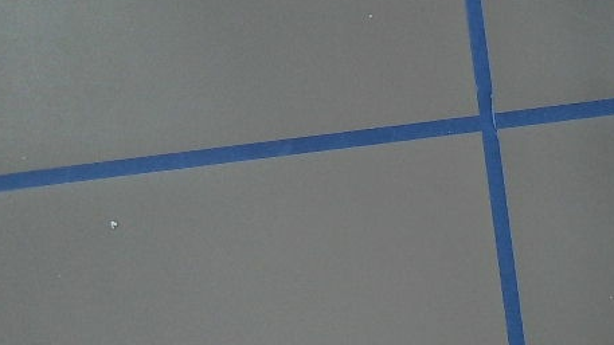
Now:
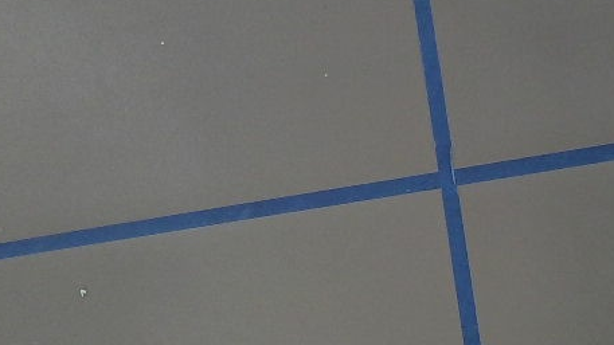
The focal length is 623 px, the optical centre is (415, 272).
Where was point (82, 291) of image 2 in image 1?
[112, 223]
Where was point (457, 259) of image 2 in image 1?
[496, 200]
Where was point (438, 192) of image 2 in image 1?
[479, 135]
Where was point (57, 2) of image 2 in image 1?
out of view
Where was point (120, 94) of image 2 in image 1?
[158, 25]
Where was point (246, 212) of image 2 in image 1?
[287, 148]
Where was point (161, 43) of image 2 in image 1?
out of view
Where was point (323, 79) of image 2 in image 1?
[368, 20]
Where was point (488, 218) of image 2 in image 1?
[526, 161]
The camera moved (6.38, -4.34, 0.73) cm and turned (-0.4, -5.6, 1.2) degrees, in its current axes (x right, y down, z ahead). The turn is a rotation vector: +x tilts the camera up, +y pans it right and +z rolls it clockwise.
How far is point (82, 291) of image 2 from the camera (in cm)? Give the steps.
Match in image 1: (112, 223)
Lens distortion: small
With the camera's turn undone = (112, 223) rotated by (0.4, 5.6, -1.2) degrees = (183, 226)
Disparity in x = 183 - 82 = 101 px
Pixels from centre = 183 - 415 = -232 px
Depth = (focal length × move right - pixels from centre × move ahead) / disparity = (623 × 6.38 - (-232) × 0.73) / 101 = (3974.74 - (-169.36)) / 101 = 4144.1 / 101 = 41.0 cm
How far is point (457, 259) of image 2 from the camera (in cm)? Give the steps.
Match in image 1: (496, 200)
Lens distortion: small
With the camera's turn undone = (496, 200) rotated by (0.4, 5.6, -1.2) degrees = (557, 192)
Disparity in x = 557 - 457 = 100 px
Pixels from centre = 557 - 415 = 142 px
Depth = (focal length × move right - pixels from centre × move ahead) / disparity = (623 × 6.38 - 142 × 0.73) / 100 = (3974.74 - 103.66) / 100 = 3871.08 / 100 = 38.7 cm
